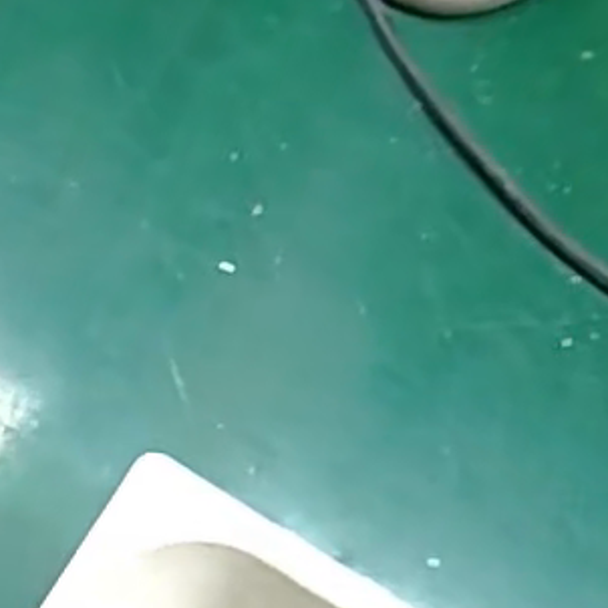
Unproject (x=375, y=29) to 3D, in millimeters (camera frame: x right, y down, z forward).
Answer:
(27, -105, 485)

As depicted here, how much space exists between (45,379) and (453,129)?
6.86 inches

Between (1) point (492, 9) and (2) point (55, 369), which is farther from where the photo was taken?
(1) point (492, 9)

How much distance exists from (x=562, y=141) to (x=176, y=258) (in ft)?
0.49

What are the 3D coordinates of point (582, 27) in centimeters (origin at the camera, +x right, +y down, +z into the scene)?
(10.6, -10.6, 49.2)

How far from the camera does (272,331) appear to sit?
448 millimetres

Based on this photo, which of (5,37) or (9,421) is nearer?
(9,421)

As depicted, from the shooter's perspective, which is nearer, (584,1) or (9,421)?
(9,421)

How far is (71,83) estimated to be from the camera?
0.47 meters

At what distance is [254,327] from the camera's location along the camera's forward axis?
0.45 metres

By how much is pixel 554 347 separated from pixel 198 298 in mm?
124

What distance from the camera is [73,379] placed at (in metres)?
0.44

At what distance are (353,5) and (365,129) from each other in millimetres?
56

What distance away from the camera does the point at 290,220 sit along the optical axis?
45.8 centimetres

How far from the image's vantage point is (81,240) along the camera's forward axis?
452 mm

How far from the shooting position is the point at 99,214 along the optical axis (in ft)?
1.49

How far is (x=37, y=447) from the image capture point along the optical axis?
431mm

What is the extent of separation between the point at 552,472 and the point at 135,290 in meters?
0.15

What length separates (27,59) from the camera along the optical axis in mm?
475

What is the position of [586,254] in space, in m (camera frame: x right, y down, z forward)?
(0.099, -0.018, 0.462)

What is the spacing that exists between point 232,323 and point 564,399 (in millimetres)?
116
